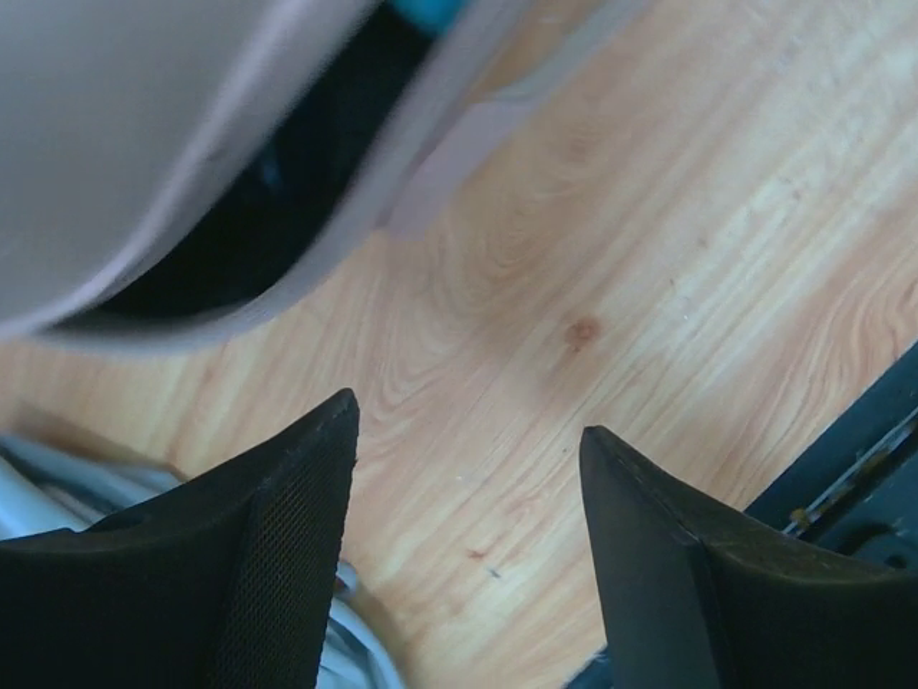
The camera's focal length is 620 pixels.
Would a 82 mm advance of the TCP along its approach vector fall short of the grey cloth at (26, 488)?
1. Yes
2. No
2

From the wrist camera view, is the grey cloth at (26, 488) on the gripper's left side?
1. No
2. Yes
2

